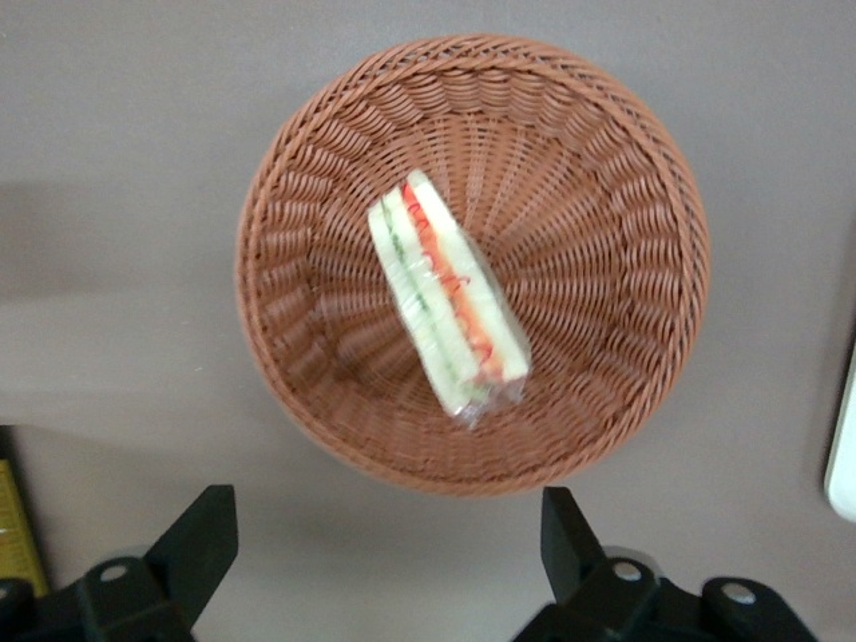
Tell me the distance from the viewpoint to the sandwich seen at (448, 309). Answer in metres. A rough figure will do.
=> 0.28 m
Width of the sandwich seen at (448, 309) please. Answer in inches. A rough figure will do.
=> 2 in
